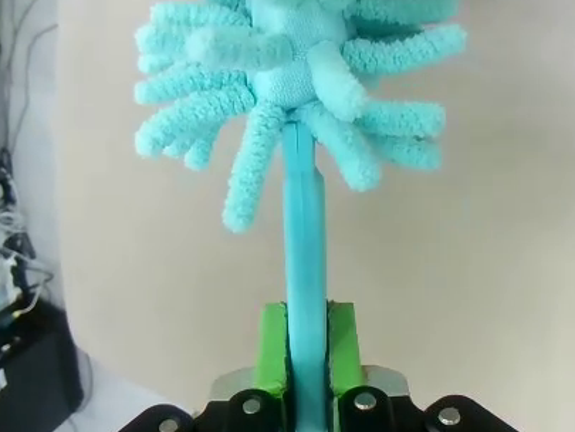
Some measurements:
pixel 122,77 distance from lens (cm): 28.0
the teal duster at 313,41 distance from lens (cm): 9.5
pixel 205,220 distance from lens (cm): 29.1
